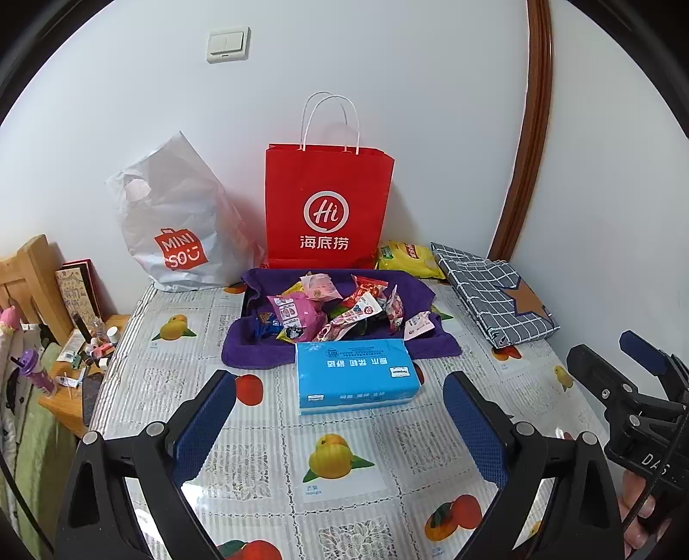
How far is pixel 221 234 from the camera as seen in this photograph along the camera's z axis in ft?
1.400

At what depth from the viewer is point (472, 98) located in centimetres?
45.8

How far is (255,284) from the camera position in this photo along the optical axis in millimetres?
478

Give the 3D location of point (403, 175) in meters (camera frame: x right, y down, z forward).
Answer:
(0.154, -0.297, 0.577)

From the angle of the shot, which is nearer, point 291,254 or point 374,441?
point 374,441

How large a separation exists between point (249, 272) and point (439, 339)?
366 mm

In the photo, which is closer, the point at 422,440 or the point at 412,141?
the point at 422,440

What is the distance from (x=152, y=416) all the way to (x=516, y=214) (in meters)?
0.965

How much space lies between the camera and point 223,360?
361 millimetres

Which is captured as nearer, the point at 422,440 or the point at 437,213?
the point at 422,440

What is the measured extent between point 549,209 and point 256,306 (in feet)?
2.530

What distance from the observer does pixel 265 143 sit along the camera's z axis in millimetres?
476

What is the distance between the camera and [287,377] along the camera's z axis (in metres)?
0.365

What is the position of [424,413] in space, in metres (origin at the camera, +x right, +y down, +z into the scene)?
(0.120, 0.162, 0.337)

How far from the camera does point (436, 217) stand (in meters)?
0.659

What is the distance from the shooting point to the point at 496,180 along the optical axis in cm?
61.1

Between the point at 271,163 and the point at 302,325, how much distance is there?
0.899ft
